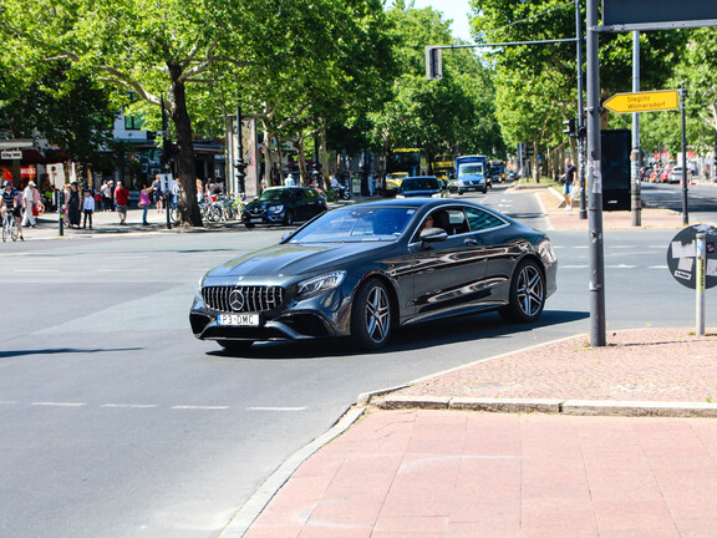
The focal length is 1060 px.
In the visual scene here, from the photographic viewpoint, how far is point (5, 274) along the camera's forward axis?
815 inches

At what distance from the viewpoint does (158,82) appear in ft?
142

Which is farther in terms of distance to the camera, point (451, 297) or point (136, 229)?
point (136, 229)

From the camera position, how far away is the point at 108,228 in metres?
41.3

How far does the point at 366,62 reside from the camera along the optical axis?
5313cm

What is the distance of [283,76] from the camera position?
3962 centimetres

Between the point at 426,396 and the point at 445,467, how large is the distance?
155 centimetres

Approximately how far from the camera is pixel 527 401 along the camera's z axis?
271 inches

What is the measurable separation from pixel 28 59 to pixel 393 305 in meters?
29.5

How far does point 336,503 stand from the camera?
5.09 meters

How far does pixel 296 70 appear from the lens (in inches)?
1527

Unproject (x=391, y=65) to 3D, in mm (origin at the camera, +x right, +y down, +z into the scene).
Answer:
(1738, -10730, 55840)

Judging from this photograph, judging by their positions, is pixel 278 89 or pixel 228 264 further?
pixel 278 89

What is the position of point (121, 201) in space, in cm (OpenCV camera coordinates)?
(-999, -286, 4447)

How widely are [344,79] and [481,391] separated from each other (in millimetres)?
42256

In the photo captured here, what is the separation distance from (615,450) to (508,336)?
5.06 meters

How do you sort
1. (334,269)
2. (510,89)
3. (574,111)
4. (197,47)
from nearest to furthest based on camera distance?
(334,269) < (197,47) < (510,89) < (574,111)

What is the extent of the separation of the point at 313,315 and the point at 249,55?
2950cm

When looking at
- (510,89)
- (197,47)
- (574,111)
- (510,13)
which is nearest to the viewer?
(197,47)

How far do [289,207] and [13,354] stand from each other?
3117cm

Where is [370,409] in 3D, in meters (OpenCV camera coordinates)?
(0.08, 0.95, 7.21)

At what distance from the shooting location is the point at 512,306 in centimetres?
1170

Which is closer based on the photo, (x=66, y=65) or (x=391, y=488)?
(x=391, y=488)
